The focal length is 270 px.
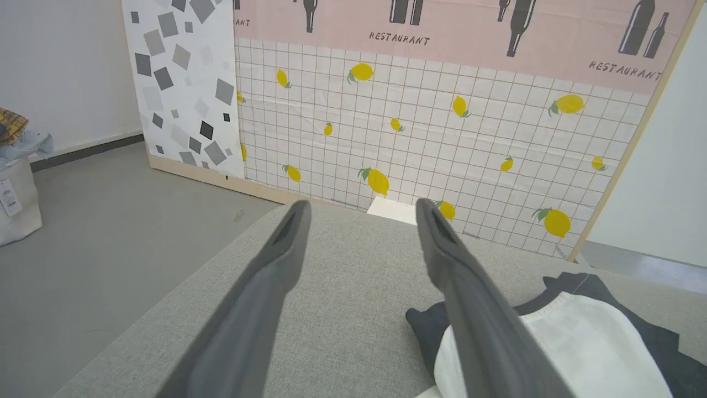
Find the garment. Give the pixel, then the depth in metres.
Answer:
(579, 342), 0.218 metres

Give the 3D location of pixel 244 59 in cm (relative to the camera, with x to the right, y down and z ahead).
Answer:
(-37.6, -45.2, 93.8)

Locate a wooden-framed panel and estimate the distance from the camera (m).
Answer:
[442,121], 0.831 m

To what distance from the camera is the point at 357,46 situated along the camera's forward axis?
32.11 inches

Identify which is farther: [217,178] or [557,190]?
[217,178]

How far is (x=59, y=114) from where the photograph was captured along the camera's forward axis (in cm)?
125.0

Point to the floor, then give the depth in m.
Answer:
(110,232), 0.916 m

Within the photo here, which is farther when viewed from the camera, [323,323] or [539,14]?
[539,14]

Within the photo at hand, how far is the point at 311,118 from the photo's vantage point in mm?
954

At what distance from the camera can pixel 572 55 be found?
673 millimetres

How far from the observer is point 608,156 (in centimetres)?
73.3

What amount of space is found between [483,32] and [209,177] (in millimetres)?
1189

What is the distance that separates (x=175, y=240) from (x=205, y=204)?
0.240 m

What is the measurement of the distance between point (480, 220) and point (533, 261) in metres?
0.549

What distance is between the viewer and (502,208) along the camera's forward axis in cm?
88.1

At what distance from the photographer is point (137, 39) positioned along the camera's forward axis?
103.0cm

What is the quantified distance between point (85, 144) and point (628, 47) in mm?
2248

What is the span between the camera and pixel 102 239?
883mm

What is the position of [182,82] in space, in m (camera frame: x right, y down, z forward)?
(-0.672, -0.421, 1.052)
